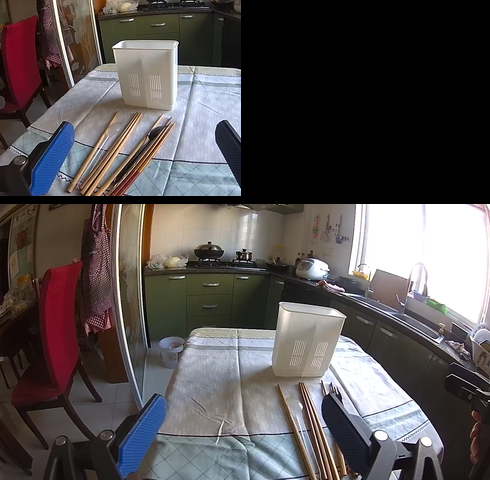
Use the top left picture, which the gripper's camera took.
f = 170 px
Input: i need the depth for the dark spoon at (x=154, y=135)
Output: roughly 34.4cm
Input: More than 80cm between the camera and the spot at (x=154, y=44)? True or false?
Output: false
Input: How far does the spot at (x=187, y=73) lie from the point of view of this shot?
Output: roughly 55.0cm
Input: Distance between the spot at (x=187, y=73) and the dark spoon at (x=154, y=135) please
Output: roughly 30.3cm
